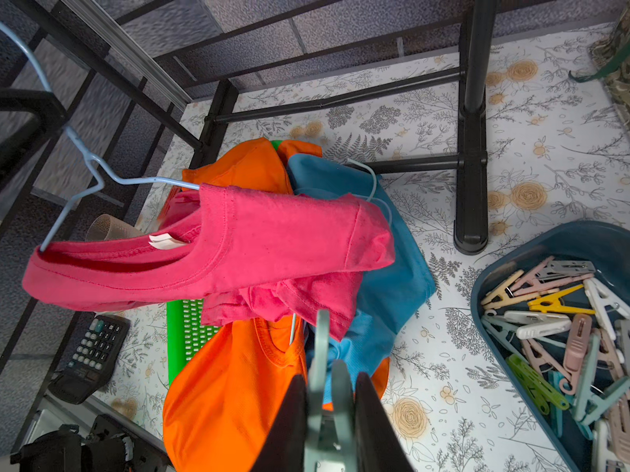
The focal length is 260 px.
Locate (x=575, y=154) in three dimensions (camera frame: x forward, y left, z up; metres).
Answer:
(0.331, -0.343, 0.100)

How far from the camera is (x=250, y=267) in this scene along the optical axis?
0.24m

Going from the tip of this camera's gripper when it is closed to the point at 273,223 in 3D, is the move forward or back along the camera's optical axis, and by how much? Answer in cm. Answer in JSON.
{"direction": "forward", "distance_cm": 12.2}

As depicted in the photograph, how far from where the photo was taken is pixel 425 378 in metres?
0.32

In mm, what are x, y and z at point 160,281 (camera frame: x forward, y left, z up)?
(253, 143, -39)

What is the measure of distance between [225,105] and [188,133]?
5.48 inches

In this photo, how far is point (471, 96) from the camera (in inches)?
14.10

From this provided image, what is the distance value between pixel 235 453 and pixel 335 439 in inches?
10.03

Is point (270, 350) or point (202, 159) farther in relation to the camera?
point (202, 159)

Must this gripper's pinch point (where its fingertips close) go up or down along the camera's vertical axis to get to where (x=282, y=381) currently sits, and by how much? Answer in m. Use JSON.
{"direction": "down", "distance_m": 0.092}

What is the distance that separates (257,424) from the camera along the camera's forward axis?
263 millimetres

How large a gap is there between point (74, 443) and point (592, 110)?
849mm

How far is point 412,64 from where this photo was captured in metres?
0.50

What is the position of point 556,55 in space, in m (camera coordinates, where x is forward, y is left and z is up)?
(0.387, -0.369, 0.257)

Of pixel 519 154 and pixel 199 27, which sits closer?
pixel 519 154

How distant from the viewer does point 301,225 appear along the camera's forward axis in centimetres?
21.8

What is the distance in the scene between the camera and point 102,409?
52.2 cm

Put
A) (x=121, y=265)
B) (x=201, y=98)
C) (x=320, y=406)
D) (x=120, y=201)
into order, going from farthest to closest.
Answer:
(x=201, y=98), (x=120, y=201), (x=121, y=265), (x=320, y=406)

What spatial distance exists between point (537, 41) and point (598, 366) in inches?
17.69

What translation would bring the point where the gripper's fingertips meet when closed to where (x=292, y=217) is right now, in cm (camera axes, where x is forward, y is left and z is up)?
(12.0, 2.3, 6.5)

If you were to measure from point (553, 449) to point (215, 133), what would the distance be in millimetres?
756

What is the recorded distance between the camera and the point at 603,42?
0.35 meters

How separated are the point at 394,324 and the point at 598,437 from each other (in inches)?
7.90

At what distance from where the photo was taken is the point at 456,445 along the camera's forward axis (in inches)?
11.19

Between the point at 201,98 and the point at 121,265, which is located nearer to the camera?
the point at 121,265

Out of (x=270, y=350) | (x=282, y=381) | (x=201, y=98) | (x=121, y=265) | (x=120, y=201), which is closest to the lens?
(x=121, y=265)

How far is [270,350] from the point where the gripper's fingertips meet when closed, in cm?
23.8
